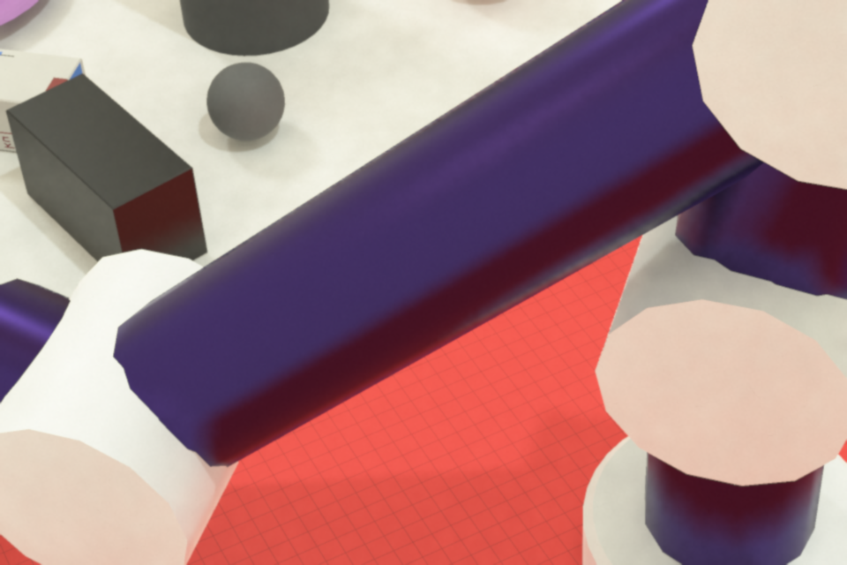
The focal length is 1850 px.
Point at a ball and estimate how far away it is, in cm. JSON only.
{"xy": [245, 101], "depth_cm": 98.8}
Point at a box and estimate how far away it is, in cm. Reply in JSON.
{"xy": [105, 174], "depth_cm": 91.1}
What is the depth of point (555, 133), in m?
0.60
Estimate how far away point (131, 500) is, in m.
0.69
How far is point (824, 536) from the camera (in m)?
0.76
